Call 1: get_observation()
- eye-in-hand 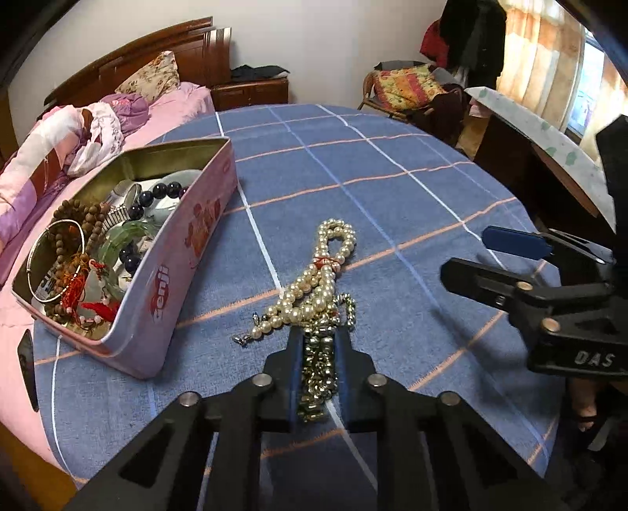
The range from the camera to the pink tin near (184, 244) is 12.9cm.
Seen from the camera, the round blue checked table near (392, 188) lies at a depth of 22.1cm.
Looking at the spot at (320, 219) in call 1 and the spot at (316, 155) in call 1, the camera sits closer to the spot at (320, 219) in call 1.
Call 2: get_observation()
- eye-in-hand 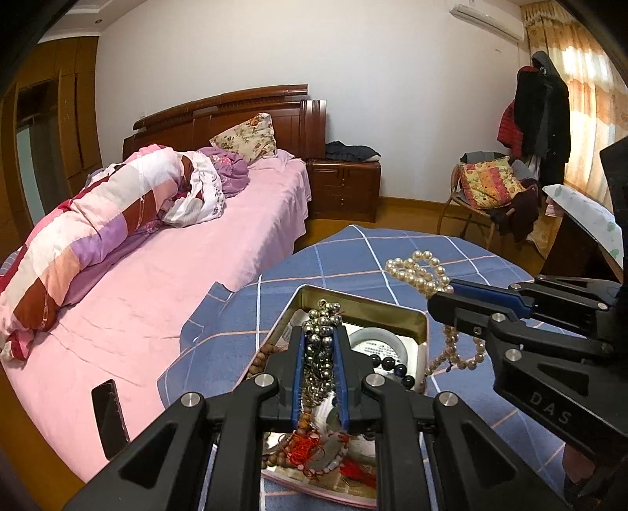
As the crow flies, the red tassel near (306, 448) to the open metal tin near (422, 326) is 16.6cm.
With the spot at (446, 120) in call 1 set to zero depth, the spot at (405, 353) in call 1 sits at -83.1cm.
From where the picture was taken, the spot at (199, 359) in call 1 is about 11.4cm away.
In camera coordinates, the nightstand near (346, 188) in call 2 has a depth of 164.1cm.
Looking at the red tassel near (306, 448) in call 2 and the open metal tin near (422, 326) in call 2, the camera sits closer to the red tassel.
